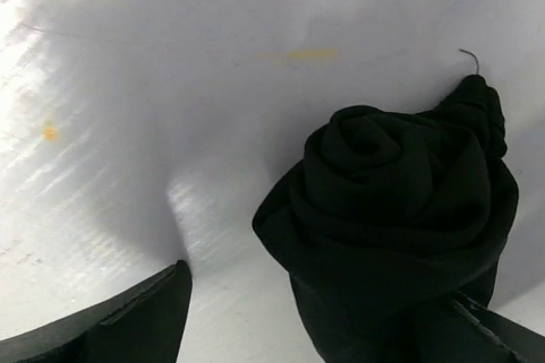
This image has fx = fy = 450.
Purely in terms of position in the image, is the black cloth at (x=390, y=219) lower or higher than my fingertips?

higher

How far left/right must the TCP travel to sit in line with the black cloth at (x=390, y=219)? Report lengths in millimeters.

right by 25mm

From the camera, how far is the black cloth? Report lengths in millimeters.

118mm

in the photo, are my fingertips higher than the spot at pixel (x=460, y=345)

yes

